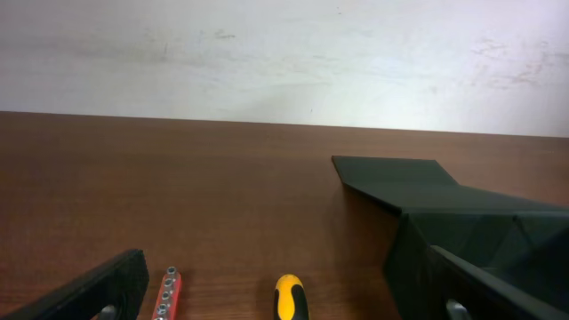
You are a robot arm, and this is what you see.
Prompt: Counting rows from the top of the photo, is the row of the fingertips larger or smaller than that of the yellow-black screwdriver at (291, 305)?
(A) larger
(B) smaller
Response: B

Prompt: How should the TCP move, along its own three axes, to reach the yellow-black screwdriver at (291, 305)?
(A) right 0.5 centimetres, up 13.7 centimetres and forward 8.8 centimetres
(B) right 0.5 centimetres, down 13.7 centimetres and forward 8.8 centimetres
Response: B

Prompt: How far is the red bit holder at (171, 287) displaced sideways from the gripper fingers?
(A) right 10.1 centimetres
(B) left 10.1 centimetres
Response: B

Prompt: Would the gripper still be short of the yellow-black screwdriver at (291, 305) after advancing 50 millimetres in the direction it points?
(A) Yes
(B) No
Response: A

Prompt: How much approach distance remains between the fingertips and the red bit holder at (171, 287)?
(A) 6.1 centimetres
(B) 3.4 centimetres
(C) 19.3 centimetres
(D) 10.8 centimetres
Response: D

